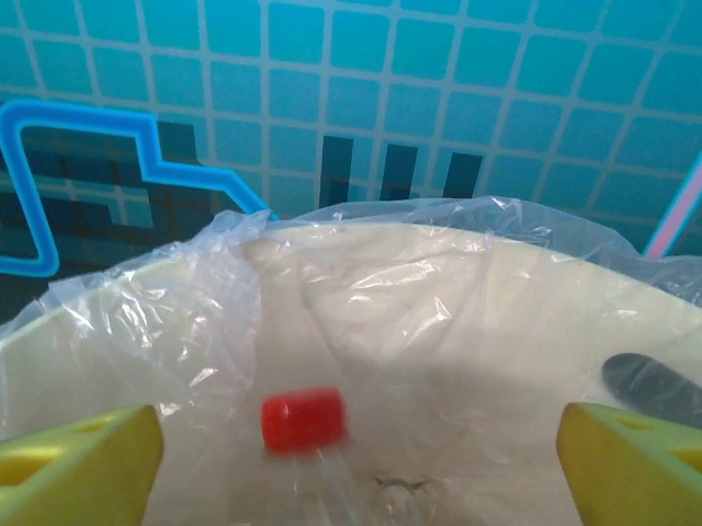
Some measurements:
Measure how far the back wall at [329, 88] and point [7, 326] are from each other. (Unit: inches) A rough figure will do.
Roughly 8 inches
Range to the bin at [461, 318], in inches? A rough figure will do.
Roughly 8 inches
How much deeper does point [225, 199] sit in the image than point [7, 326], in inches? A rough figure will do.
Roughly 8 inches
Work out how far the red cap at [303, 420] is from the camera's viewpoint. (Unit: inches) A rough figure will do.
Roughly 8 inches
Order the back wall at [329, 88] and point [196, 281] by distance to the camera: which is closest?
Point [196, 281]
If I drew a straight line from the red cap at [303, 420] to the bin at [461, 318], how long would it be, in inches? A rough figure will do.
Roughly 4 inches
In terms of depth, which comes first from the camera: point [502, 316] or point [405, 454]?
Point [502, 316]
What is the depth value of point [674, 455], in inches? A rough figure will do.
Roughly 3 inches
